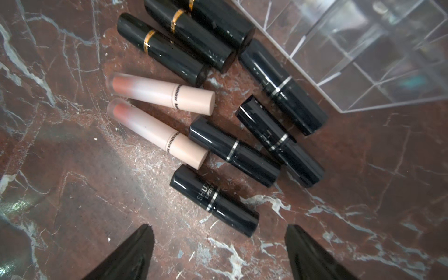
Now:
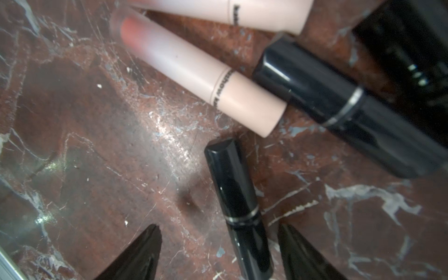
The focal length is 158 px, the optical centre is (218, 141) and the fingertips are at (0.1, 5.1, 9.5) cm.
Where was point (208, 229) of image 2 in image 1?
[171, 236]
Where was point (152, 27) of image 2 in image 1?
[133, 109]
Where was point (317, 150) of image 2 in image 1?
[232, 175]
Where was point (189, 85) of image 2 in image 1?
[153, 141]
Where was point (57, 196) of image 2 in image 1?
[51, 223]
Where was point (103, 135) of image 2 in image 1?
[96, 172]
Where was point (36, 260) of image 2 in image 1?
out of view
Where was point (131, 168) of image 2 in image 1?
[115, 195]
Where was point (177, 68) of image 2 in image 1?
[146, 132]
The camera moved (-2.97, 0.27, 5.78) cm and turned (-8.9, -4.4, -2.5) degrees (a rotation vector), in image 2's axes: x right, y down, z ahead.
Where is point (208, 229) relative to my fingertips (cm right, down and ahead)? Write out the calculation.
Same point in image 1: (171, 236)
Lens distortion: small
Corrected for the turn = (171, 236) rotated by (8.9, 4.4, 2.5) degrees = (184, 202)
Disparity in y = 202 − 229 = -27 px
Pixels from centre = 202 − 141 = 61 px
Depth = (focal length × move down − pixels from centre × move ahead) / disparity = (158 × 0.27 − 61 × 5.78) / (-27) = (42.66 − 352.58) / (-27) = -309.92 / (-27) = 11.5 cm
Right of the camera ≈ -0.7 cm
Down from the camera ≈ 6.0 cm
From the fingertips = (right, down, depth) − fingertips = (-0.7, 6.0, 11.5) − (0.1, 5.1, 9.5) = (-0.8, 0.9, 2.0) cm
Would the fingertips close on that exact spot? maybe
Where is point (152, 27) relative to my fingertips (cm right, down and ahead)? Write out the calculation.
Same point in image 1: (133, 109)
Lens distortion: small, but non-square pixels can throw off triangulation
Depth ≈ 7.6 cm
Right of the camera ≈ -3.2 cm
Down from the camera ≈ -5.1 cm
From the fingertips = (right, down, depth) − fingertips = (-3.2, -5.1, 7.6) − (0.1, 5.1, 9.5) = (-3.3, -10.2, -1.9) cm
Would the fingertips close on that exact spot? no
